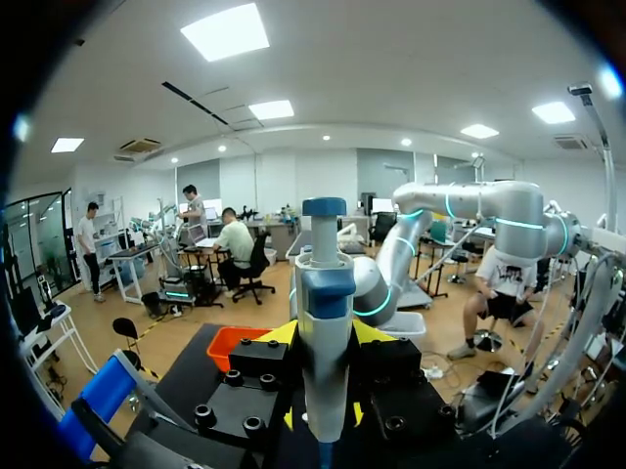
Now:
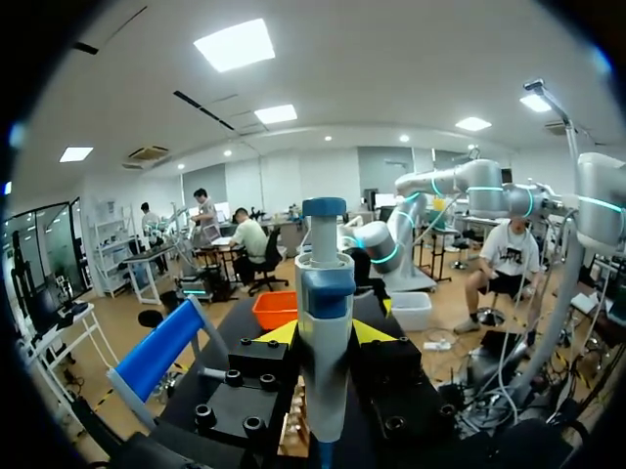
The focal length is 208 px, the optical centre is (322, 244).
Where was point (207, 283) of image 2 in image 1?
[190, 286]
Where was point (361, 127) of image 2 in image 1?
[361, 128]
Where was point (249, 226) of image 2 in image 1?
[235, 228]
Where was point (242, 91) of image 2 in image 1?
[234, 83]
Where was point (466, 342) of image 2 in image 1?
[460, 370]
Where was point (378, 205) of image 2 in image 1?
[374, 210]
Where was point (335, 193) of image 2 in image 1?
[335, 194]
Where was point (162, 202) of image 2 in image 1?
[154, 196]
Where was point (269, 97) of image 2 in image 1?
[264, 91]
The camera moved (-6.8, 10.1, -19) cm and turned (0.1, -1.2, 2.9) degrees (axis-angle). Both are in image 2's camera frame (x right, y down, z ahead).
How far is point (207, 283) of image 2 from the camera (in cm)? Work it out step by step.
In image 1: (190, 286)
Lens distortion: too large to triangulate
Depth ≈ 244.2 cm
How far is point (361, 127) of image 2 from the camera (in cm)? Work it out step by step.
In image 1: (361, 128)
Lens distortion: too large to triangulate
Depth ≈ 354.9 cm
